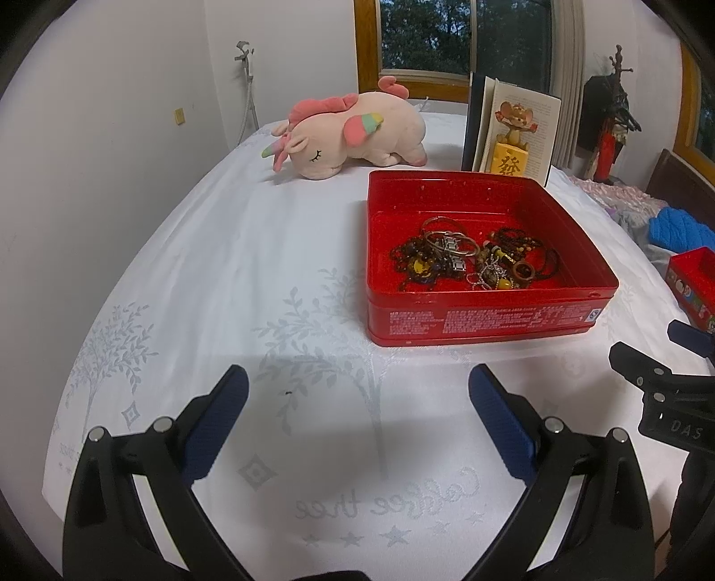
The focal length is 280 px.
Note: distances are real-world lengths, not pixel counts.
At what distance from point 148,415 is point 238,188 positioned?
473 millimetres

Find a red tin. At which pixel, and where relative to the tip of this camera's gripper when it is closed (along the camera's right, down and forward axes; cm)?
[483, 320], offset (10.0, -1.4, 7.4)

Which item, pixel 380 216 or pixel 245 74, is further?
pixel 245 74

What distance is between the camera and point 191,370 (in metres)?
0.23

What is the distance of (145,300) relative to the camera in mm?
308

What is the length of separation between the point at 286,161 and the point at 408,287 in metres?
0.49

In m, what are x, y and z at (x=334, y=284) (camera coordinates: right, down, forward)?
(-0.026, -0.011, 0.294)

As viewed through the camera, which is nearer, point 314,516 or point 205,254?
point 314,516

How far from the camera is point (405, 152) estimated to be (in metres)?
0.49

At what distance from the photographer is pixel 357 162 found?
540 mm

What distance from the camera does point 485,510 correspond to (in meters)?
0.13

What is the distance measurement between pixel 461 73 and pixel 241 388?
2256 mm

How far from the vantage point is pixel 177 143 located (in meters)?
1.06

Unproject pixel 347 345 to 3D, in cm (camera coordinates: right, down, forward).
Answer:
(-1.0, 4.5, 24.0)

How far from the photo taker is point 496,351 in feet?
0.73

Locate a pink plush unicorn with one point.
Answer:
[349, 132]

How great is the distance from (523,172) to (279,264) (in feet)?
1.49

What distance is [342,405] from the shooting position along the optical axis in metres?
0.20

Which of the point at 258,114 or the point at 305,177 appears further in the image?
the point at 258,114
